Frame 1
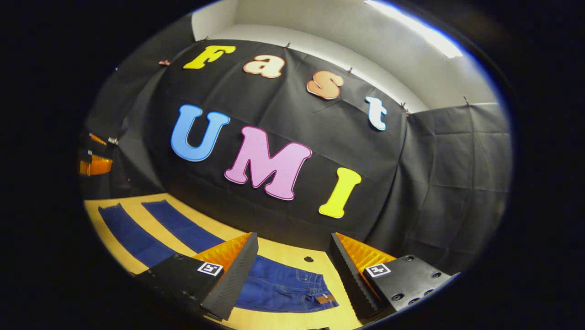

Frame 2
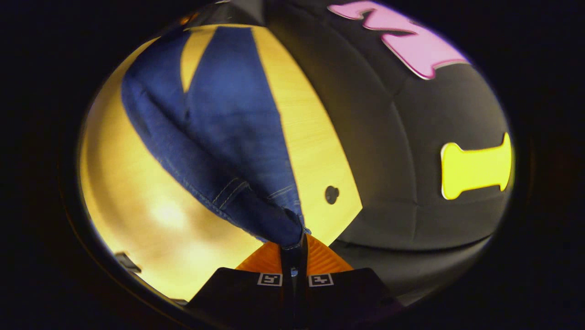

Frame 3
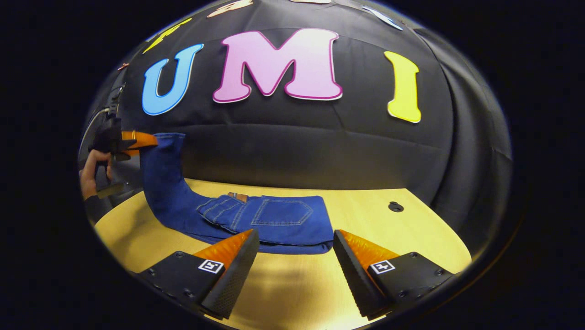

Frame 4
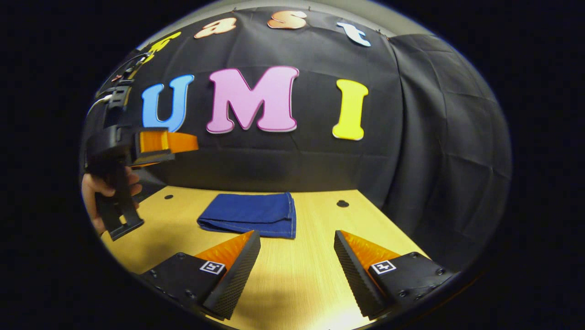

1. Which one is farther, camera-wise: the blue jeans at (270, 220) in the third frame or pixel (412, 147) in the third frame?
Pixel (412, 147) in the third frame
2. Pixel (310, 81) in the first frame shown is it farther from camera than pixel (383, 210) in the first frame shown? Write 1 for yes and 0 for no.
0
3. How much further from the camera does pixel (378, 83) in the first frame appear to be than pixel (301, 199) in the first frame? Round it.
42 centimeters
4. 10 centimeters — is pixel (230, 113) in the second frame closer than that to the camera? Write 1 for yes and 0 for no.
0
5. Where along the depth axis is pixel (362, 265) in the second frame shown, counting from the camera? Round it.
39 centimeters
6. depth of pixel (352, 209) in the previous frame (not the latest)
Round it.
37 centimeters
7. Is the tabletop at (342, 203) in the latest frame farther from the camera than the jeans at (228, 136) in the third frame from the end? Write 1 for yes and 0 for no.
1
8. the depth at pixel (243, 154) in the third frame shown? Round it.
44 centimeters
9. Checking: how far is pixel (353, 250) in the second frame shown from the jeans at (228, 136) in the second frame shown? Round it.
64 centimeters
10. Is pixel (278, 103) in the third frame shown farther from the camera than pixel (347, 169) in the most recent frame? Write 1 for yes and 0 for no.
0
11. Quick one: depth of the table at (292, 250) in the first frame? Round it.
69 centimeters
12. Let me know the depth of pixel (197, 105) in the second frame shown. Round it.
20 centimeters
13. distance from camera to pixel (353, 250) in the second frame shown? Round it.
49 centimeters
